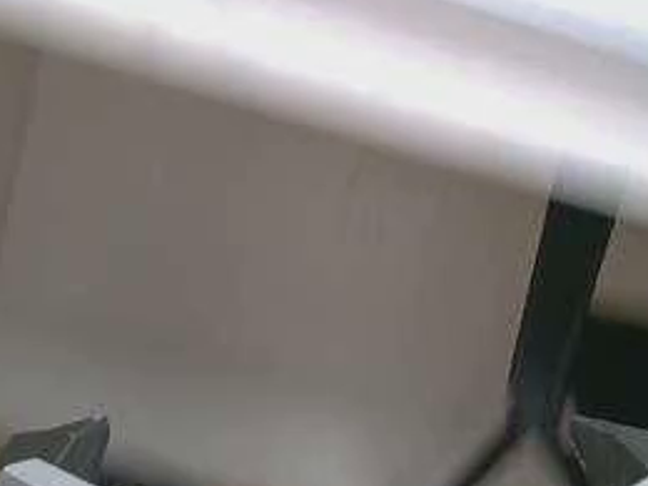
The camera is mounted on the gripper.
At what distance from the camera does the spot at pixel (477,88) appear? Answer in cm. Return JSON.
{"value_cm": 37.4}
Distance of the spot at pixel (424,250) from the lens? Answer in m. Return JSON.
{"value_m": 0.900}
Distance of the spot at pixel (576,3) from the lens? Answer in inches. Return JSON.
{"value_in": 14.0}
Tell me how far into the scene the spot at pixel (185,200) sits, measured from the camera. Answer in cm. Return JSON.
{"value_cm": 87.7}
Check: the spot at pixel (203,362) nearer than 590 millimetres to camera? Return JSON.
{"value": false}
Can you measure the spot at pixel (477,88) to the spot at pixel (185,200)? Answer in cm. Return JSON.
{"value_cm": 53.6}
